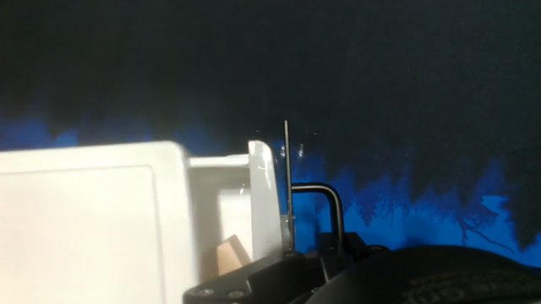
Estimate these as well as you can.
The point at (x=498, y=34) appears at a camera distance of 15 inches.
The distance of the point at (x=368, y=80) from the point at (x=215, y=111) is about 6 inches.
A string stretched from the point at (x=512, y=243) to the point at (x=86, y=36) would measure 19 inches.
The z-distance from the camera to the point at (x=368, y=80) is 15 inches.
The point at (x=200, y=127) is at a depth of 15 inches.
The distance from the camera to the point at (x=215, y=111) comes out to 15 inches.
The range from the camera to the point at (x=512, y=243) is 14 inches.
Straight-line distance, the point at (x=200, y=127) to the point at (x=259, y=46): 4 inches.
